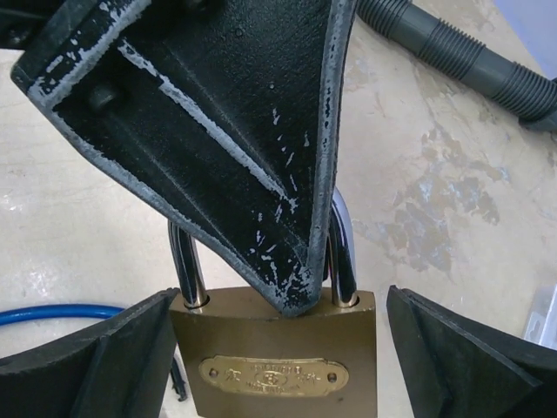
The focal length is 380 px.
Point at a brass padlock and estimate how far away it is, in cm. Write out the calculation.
Position in the image: (277, 366)
Edge pixels: (171, 316), (374, 310)
Apparent size = √((374 − 171)² + (316 − 310)²) = 203 px
Physical size ≈ 6.4 cm
Distance = focal length × physical size / apparent size = 380 × 6.4 / 203 = 12.0 cm
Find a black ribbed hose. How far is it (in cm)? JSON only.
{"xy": [551, 106], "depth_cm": 41.4}
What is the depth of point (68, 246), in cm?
34.8
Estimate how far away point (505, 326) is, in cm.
38.5
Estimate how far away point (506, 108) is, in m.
0.445
